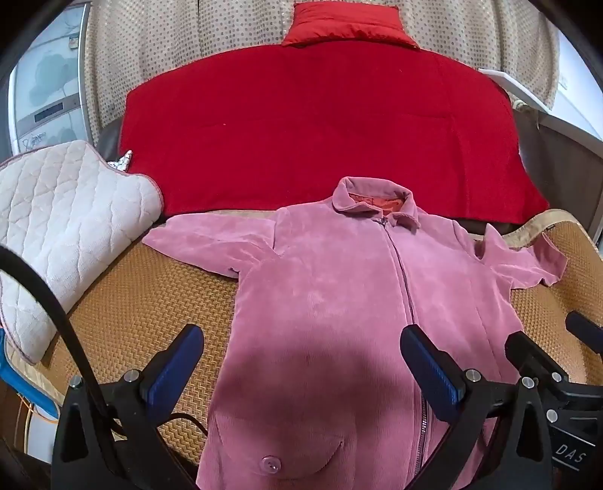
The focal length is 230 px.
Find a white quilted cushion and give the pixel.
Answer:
(63, 222)

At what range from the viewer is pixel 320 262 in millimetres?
356

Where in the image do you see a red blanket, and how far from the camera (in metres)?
[320, 124], 0.500 metres

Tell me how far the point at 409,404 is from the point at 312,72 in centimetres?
70.5

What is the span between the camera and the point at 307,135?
0.509m

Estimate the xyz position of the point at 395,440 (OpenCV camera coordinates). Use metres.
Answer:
(0.089, 0.174, 0.153)

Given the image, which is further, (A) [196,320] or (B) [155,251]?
(B) [155,251]

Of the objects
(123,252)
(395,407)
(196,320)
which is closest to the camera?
(395,407)

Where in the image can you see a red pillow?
(347, 22)

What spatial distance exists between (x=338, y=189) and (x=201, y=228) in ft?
0.997

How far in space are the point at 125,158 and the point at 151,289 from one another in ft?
1.728

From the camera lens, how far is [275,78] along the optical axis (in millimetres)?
482

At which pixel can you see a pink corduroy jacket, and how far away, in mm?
[339, 286], 316 mm

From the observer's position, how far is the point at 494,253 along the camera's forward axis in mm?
337

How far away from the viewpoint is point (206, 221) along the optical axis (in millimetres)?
459

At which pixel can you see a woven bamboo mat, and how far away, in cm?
(143,308), 29.4 cm

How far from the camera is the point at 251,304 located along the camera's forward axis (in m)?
0.295

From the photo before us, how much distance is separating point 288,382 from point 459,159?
60.5 cm

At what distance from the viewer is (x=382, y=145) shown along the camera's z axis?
48.7cm

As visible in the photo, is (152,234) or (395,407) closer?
(395,407)

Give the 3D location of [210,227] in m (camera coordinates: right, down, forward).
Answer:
(-0.184, -0.059, 0.441)

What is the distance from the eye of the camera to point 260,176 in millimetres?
534
